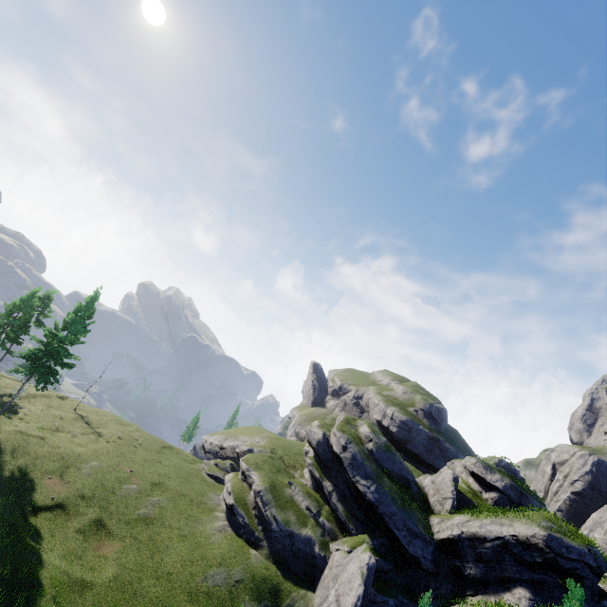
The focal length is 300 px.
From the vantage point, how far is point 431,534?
93.6ft

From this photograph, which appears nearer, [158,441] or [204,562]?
[204,562]

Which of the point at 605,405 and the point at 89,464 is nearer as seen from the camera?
the point at 89,464

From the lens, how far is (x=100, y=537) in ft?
80.2

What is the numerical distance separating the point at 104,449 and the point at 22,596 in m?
20.7

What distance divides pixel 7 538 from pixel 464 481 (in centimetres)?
4206

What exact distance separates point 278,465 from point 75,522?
21.4 meters

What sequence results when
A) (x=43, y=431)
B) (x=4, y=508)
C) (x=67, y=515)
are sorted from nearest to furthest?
(x=4, y=508)
(x=67, y=515)
(x=43, y=431)

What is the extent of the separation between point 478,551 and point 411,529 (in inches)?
217

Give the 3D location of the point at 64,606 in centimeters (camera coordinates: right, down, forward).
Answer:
(-1411, 1793, 1795)

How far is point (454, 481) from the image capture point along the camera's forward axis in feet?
108

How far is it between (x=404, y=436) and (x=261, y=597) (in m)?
35.8

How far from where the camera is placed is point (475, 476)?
35375 millimetres

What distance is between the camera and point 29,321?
148 ft

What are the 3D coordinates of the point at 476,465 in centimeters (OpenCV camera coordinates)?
(2037, 1903, 3572)

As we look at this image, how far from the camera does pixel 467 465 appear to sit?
3672cm

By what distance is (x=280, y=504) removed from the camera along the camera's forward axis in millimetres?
32219

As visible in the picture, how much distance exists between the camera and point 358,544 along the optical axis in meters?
28.8

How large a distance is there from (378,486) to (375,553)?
18.2 feet

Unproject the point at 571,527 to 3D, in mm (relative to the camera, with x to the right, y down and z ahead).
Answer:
(21601, 18084, 24469)

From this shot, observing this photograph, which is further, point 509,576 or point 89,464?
point 89,464

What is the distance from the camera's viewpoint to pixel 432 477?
36.0m

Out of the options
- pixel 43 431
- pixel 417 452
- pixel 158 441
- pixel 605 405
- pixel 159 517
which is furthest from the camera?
pixel 605 405
